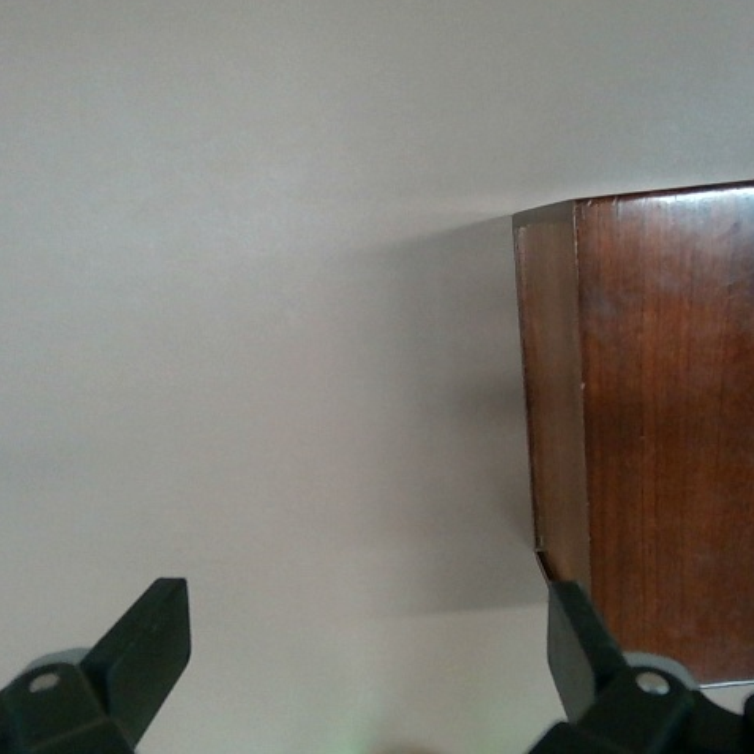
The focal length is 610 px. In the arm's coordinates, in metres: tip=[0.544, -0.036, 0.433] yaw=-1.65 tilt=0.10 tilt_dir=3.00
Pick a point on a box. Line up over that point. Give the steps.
Box: pixel (734, 424)
Spot straight below the gripper: (398, 363)
Offset right in the picture ≈ 0.218 m
Offset up in the picture ≈ -0.011 m
Picture right, in the arm's axes = (cos(yaw), sin(yaw)) = (cos(-1.65), sin(-1.65)) = (-0.079, -0.997)
Picture up, in the arm's axes = (-sin(yaw), cos(yaw)) = (0.997, -0.079)
Move = offset right · picture right + offset up · picture up = 0.218 · (-0.079, -0.997) + (-0.011) · (0.997, -0.079) = (-0.028, -0.216) m
Target = tip + move = (0.544, -0.036) + (-0.028, -0.216) = (0.516, -0.252) m
Distance to move = √((-0.028)² + (-0.216)²) = 0.218 m
Lined up already (within 0.02 m)? 0.218 ≥ 0.02, so no
